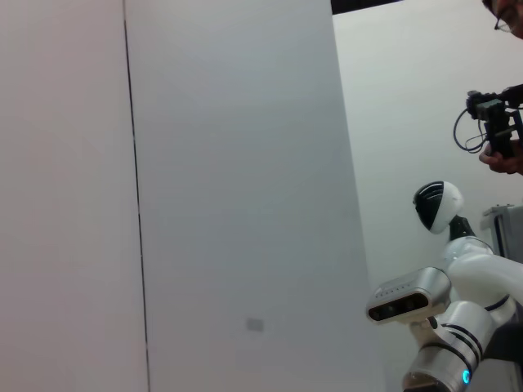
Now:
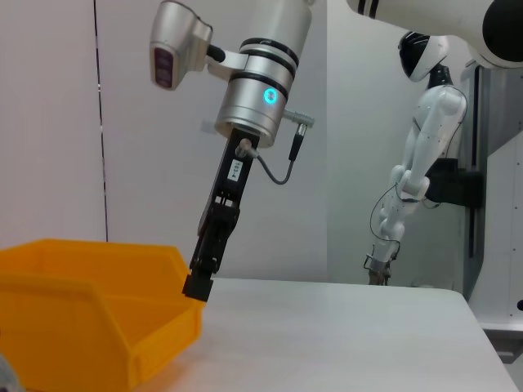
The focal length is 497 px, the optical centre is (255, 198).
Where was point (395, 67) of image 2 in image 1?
[412, 220]
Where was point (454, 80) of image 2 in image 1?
[474, 229]
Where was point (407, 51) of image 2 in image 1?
[423, 207]
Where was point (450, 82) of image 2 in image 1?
[471, 233]
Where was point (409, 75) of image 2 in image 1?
[429, 229]
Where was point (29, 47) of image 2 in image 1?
[83, 273]
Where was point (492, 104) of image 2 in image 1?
[519, 254]
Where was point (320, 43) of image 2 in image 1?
[357, 236]
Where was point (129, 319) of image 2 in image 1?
out of view
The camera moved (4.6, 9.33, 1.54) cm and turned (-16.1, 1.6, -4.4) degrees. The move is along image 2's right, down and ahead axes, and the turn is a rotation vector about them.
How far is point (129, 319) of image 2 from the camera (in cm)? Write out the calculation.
Match in image 1: out of view, so can't triangulate
Depth by eye ≈ 55.7 cm
